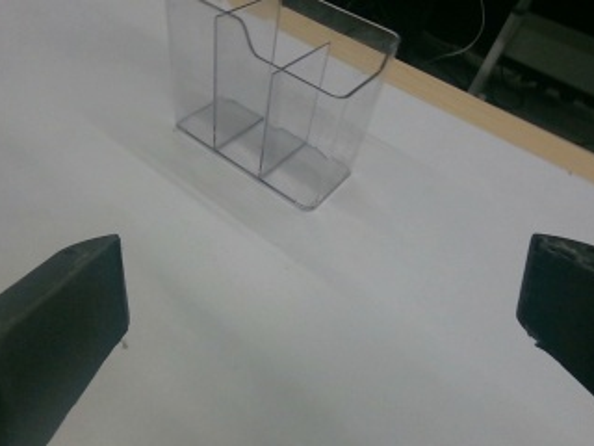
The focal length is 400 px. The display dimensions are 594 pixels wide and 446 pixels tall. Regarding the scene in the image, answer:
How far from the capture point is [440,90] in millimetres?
436

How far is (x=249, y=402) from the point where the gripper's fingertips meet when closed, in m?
0.106

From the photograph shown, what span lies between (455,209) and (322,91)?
145mm

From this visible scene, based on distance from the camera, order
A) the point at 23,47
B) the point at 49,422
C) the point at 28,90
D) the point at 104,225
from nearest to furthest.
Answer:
the point at 49,422, the point at 104,225, the point at 28,90, the point at 23,47

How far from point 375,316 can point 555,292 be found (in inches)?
5.80

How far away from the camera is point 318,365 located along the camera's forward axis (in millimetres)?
199

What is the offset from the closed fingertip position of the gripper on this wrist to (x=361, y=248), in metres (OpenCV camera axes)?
(0.035, 0.009, 0.139)

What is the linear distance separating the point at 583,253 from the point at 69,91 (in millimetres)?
335

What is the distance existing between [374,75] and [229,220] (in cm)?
11.8

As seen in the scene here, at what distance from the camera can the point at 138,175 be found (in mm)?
259

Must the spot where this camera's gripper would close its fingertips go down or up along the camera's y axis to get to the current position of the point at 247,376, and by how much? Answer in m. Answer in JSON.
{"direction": "down", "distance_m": 0.066}

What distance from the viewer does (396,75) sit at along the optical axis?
0.442 m

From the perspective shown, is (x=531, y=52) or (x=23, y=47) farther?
(x=531, y=52)

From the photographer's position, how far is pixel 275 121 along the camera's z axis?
0.229 meters

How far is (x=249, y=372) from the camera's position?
0.191 m

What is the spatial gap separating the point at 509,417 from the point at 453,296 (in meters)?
0.067

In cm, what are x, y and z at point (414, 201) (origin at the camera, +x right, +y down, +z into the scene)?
(8.3, -1.5, 28.7)

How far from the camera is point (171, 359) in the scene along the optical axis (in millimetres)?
188

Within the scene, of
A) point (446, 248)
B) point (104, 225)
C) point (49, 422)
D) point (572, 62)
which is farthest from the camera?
point (572, 62)

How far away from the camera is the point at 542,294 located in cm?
8.4

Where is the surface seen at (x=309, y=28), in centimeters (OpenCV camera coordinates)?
(0.7, -12.0, 24.9)

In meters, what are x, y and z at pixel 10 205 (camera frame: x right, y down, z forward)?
(-0.166, -0.010, 0.227)

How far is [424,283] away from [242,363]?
0.385ft

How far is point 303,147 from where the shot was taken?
230 mm

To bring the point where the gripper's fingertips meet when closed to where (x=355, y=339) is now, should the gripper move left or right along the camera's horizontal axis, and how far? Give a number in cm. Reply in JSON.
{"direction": "right", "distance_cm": 2.6}

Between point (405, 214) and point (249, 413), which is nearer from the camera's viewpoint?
point (249, 413)

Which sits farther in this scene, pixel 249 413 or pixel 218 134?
pixel 218 134
